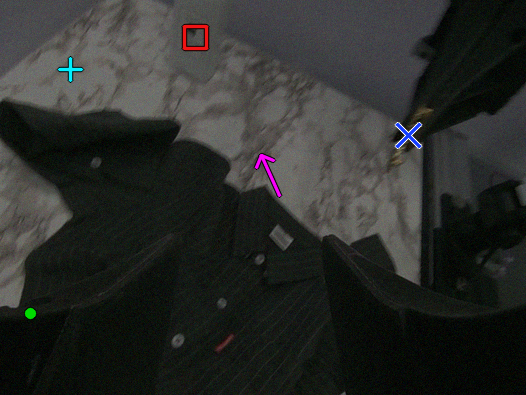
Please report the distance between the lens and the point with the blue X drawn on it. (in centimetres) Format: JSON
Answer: {"answer_cm": 20.7}
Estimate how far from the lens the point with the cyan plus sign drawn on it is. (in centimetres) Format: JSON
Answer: {"answer_cm": 50.0}
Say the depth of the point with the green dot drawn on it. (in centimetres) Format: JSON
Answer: {"answer_cm": 6.2}
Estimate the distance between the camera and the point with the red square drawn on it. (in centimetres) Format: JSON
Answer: {"answer_cm": 50.3}
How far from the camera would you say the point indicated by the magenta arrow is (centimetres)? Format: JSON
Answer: {"answer_cm": 54.3}
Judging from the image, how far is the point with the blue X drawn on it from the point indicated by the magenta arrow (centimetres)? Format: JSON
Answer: {"answer_cm": 35.2}
